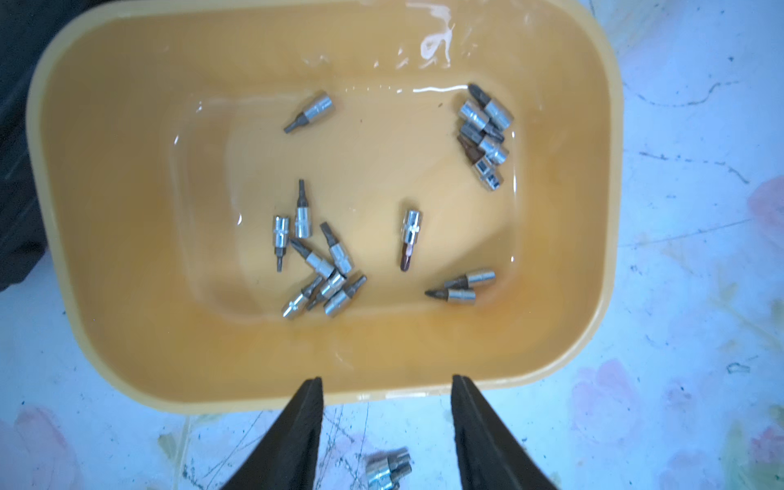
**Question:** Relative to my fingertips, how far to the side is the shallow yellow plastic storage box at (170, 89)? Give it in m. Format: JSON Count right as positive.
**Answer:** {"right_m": -0.115}

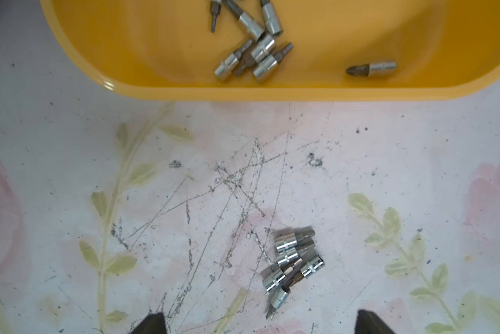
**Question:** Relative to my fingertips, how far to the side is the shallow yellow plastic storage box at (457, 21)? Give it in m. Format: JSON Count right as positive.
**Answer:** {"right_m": 0.129}

